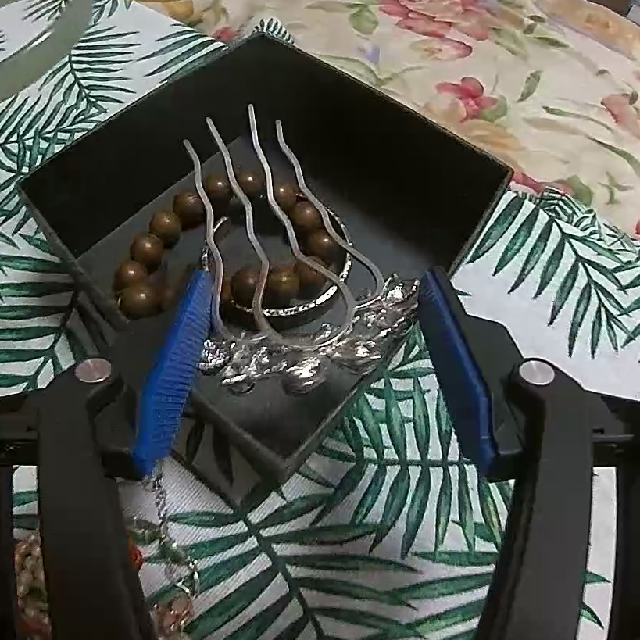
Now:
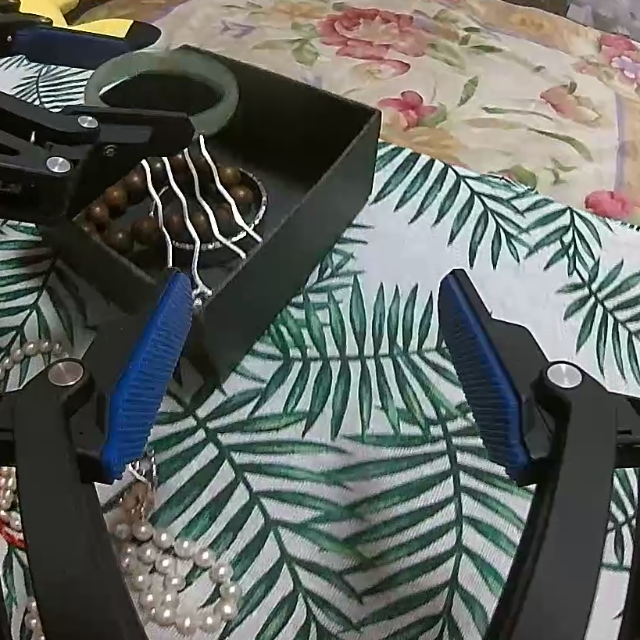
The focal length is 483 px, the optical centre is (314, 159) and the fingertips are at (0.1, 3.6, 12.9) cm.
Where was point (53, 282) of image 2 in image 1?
[74, 323]
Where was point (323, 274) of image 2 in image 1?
[409, 354]
